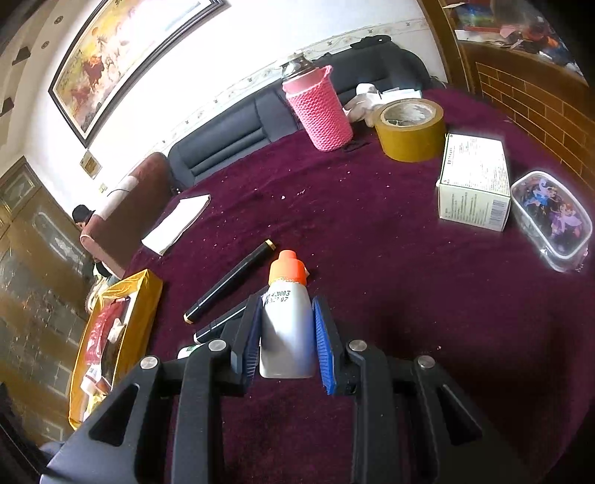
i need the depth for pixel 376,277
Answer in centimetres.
The depth of pixel 376,277 is 18.5 centimetres.
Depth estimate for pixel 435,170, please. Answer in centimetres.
Pixel 435,170 sits 22.4 centimetres from the camera.
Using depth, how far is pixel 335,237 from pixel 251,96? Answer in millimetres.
The actual distance between pixel 335,237 and pixel 251,96 is close to 1339 millimetres.
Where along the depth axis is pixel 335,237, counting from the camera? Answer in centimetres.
Pixel 335,237 is at a depth of 23.9 centimetres.
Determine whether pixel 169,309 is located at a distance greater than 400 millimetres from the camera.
No.
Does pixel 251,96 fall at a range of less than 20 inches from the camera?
No.
